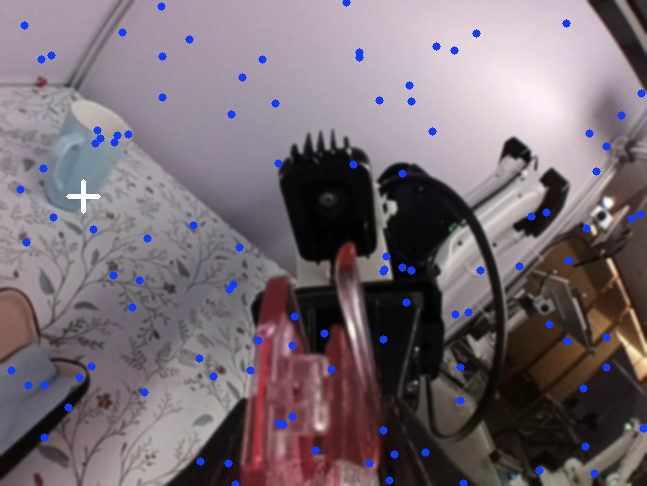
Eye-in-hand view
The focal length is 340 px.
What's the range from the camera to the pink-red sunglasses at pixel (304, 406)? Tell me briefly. 2.7 inches or so.
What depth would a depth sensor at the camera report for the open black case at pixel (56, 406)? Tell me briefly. About 5.7 inches from the camera.
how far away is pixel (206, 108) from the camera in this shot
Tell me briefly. Maybe 23.7 inches.
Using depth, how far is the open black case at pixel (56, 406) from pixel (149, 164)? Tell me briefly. roughly 19.8 inches
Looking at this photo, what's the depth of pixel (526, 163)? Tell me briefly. It's about 13.5 inches away.
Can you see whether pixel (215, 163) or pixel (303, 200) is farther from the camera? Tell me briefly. That's pixel (215, 163).
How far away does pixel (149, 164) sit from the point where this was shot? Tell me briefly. I'd say 22.2 inches.
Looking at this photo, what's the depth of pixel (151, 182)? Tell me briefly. Somewhere near 20.7 inches.
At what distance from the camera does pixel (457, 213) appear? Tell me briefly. Depth: 8.7 inches.
